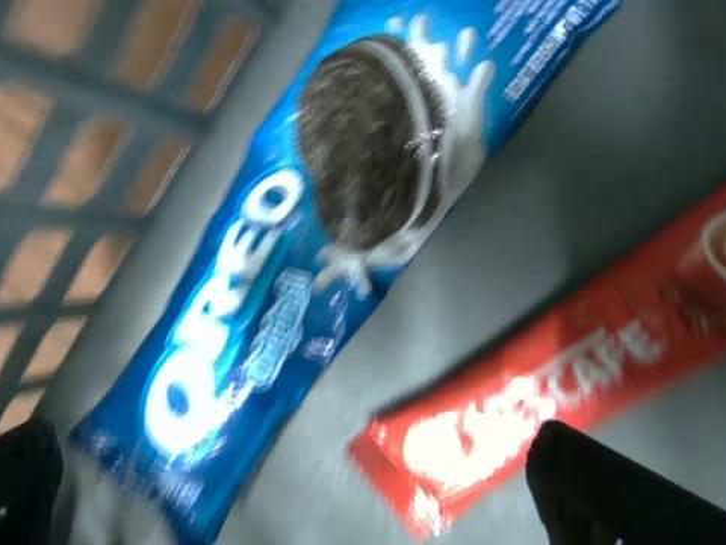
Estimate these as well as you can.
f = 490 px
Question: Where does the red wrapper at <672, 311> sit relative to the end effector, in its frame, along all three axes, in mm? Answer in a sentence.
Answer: Travel 83 mm right, 19 mm up and 20 mm forward.

